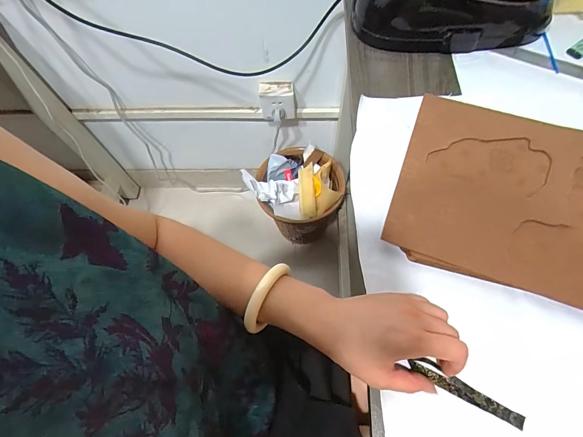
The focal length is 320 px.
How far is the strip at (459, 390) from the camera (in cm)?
31.7
